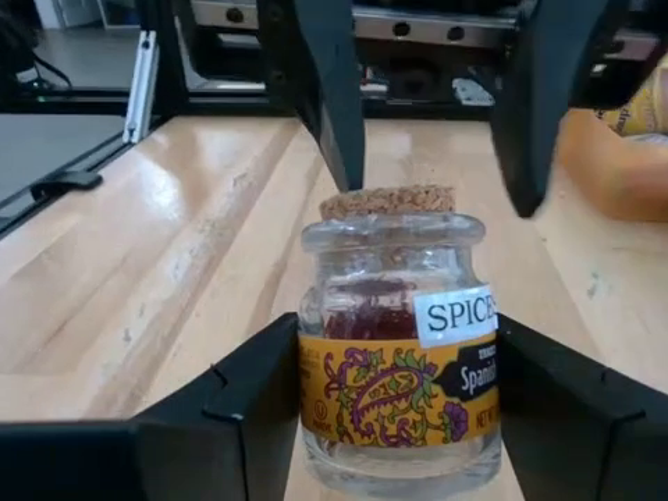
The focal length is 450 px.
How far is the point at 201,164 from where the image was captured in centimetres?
48.2

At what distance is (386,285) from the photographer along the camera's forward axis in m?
0.082

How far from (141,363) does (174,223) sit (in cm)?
15.8

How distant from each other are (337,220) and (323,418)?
3.8 centimetres

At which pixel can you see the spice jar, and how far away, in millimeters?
(397, 354), 79 millimeters

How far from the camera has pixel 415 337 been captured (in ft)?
0.260

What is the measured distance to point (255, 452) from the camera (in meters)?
0.066

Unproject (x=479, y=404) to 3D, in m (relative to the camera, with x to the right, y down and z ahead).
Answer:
(0.027, 0.028, 0.082)

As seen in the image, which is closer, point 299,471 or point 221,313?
point 299,471

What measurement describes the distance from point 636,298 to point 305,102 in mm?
244

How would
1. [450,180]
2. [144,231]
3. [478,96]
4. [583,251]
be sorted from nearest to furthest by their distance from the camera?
[583,251] < [144,231] < [450,180] < [478,96]

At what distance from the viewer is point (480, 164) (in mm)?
463

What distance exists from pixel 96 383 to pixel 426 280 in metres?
0.214

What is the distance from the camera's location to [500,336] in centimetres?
9.0

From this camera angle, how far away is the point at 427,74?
0.186m

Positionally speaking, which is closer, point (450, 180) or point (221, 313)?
point (221, 313)

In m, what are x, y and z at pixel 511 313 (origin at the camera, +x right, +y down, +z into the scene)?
(0.107, 0.038, 0.268)

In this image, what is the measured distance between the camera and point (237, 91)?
2.154 ft
